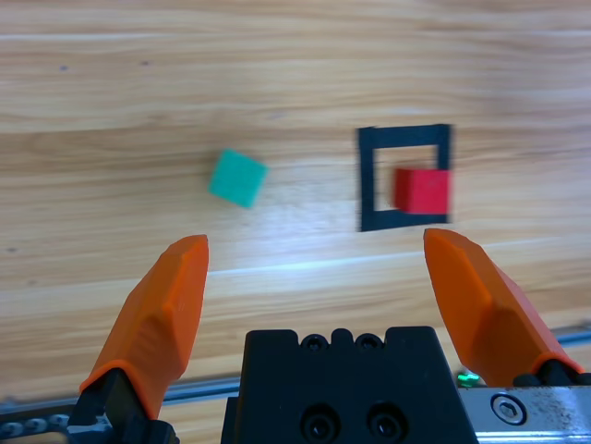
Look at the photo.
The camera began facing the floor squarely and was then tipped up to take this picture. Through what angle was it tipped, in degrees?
Roughly 13°
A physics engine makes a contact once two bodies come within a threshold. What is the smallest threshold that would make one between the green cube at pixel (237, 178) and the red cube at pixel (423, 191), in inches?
Roughly 5.0in
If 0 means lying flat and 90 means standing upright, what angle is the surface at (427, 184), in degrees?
Roughly 1°
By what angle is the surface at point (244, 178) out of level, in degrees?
Roughly 1°
